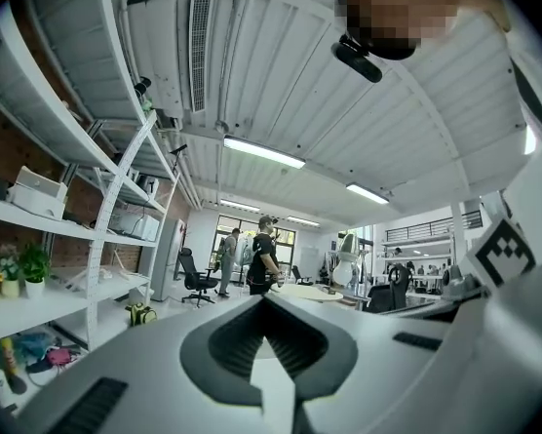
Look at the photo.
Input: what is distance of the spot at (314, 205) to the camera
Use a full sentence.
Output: The estimated depth of the spot at (314, 205) from the camera is 4.20 m.
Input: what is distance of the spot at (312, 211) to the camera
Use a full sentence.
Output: The estimated depth of the spot at (312, 211) from the camera is 4.43 m.
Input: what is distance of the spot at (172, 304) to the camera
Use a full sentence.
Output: The estimated depth of the spot at (172, 304) from the camera is 1.87 m.
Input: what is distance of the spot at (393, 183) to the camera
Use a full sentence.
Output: The estimated depth of the spot at (393, 183) from the camera is 2.58 m.
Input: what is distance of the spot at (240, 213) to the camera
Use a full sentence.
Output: The estimated depth of the spot at (240, 213) from the camera is 4.75 m.
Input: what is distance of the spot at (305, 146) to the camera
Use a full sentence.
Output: The estimated depth of the spot at (305, 146) from the camera is 2.20 m.
